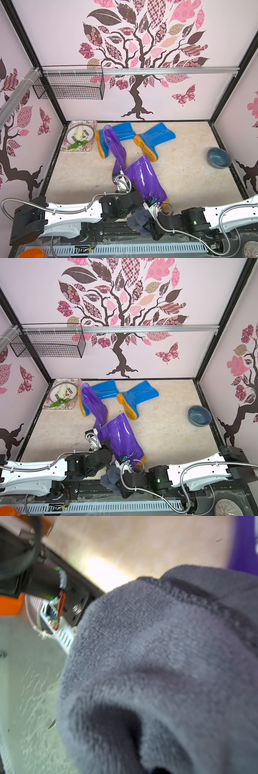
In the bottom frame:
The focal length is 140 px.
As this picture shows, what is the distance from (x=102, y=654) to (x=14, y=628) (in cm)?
53.2

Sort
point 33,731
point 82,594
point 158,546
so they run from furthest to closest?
point 33,731 > point 82,594 > point 158,546

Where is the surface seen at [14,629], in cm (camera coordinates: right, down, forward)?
(-34.7, -4.5, 46.5)

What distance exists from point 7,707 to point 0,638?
22.9 centimetres

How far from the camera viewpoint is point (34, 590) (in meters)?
0.255

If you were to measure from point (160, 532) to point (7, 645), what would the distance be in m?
0.543

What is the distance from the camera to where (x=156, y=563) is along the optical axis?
19.7 cm

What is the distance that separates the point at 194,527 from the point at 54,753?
1.396 ft

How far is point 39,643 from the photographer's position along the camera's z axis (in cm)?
36.9

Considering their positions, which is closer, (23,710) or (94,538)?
(94,538)

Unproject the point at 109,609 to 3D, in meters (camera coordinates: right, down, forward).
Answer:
(-0.008, -0.014, 0.063)

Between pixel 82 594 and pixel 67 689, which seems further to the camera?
pixel 82 594

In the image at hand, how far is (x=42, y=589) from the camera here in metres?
0.263

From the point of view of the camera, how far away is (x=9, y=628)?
49.5 centimetres

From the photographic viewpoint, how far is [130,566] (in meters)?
0.224

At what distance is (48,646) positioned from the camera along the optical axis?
0.344m

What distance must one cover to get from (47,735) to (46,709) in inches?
1.94

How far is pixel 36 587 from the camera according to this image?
25.5 centimetres

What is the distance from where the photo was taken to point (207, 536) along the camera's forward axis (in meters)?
0.161

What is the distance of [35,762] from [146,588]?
0.445 metres

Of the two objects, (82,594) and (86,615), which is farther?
(82,594)

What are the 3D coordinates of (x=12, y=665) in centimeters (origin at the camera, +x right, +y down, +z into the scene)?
(-34.5, 5.8, 45.6)

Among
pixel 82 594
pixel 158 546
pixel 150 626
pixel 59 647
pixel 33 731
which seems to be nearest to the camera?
pixel 150 626
